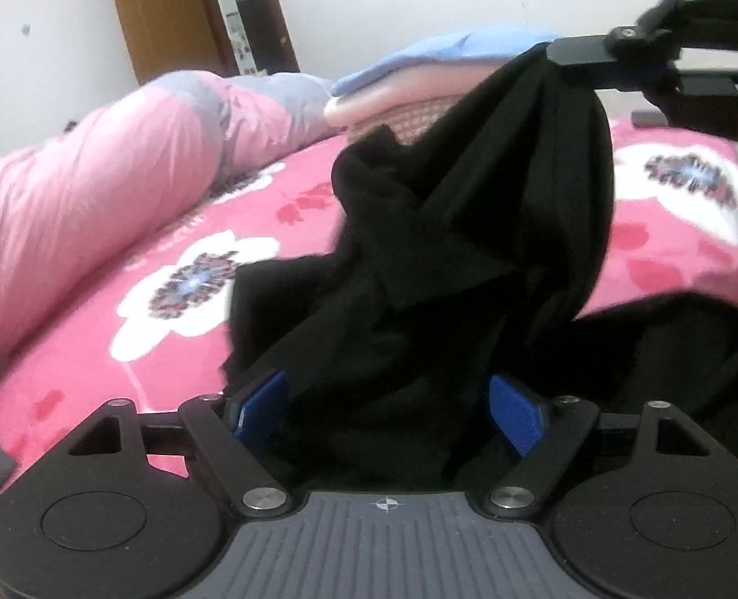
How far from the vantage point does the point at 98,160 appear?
52.6cm

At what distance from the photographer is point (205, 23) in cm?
208.2

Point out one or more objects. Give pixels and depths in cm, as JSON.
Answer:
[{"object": "rolled pink quilt", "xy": [80, 180], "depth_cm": 50.0}, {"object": "flowered pink bed sheet", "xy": [108, 303], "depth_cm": 49.4}, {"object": "black garment", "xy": [471, 202], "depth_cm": 14.8}]

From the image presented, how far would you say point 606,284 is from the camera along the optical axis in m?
0.241

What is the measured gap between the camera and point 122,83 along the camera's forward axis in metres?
1.857

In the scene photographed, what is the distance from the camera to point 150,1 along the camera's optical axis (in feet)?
5.453

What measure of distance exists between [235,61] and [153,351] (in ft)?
8.544

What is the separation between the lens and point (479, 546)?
5.1 cm

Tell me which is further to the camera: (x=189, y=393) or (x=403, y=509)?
(x=189, y=393)

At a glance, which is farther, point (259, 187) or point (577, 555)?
point (259, 187)

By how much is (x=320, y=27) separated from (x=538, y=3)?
1040mm

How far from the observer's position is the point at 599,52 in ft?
0.427

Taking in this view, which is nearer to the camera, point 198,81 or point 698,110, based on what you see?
point 698,110

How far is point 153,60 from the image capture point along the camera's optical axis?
1790mm

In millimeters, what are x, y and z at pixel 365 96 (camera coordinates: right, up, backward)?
(-6, 245, -466)

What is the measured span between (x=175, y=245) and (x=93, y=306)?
0.528 ft

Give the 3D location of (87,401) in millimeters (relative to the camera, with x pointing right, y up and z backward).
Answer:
(-270, -100, -328)

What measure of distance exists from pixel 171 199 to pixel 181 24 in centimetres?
206.4
